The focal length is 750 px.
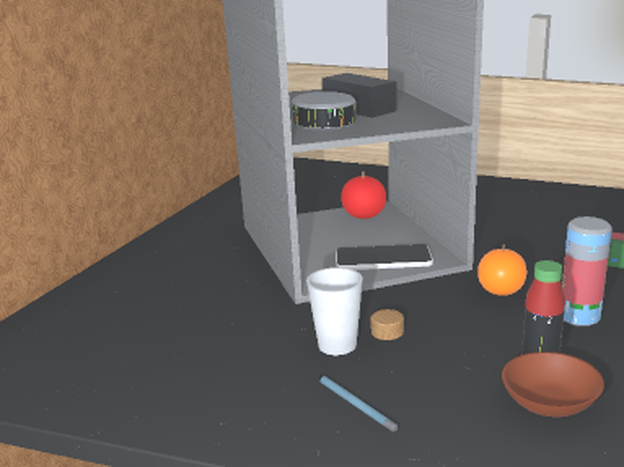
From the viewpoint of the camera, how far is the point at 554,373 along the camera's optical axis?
2.658 ft

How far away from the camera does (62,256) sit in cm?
112.4

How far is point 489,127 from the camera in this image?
1462 mm

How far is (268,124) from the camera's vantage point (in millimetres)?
1011

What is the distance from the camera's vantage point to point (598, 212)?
128.7cm

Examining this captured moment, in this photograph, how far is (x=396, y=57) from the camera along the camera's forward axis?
122.6 centimetres

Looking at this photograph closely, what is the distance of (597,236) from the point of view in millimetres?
872

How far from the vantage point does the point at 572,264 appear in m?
0.899

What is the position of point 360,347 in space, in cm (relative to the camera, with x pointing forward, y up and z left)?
(91.4, -13.8, -6.0)

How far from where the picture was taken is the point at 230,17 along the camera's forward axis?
1.124 meters
